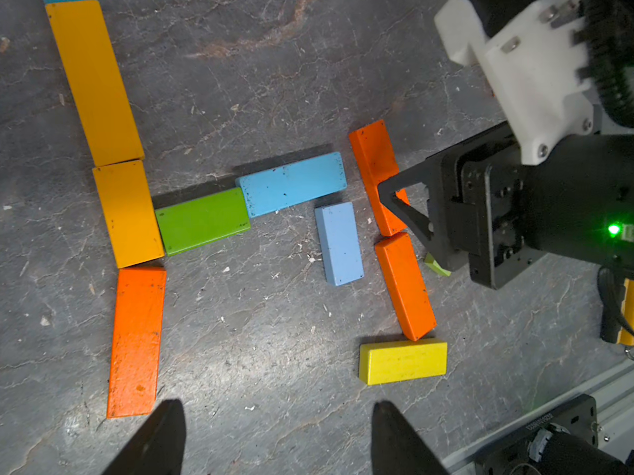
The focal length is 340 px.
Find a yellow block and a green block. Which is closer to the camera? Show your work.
Yellow block: at (79, 28), depth ≈ 19.8 cm
Green block: at (206, 220), depth ≈ 22.8 cm
Comparison: 19.8 < 22.8
Closer to the camera: yellow block
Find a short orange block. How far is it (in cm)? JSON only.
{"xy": [376, 159], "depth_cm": 28.0}
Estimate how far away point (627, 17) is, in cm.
13.8
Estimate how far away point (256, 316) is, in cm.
25.8
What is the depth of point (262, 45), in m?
0.255
